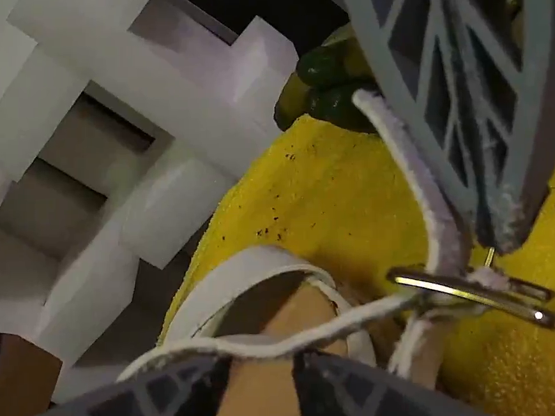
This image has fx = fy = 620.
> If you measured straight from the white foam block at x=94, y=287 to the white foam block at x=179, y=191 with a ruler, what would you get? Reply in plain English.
Just about 25.0 centimeters.
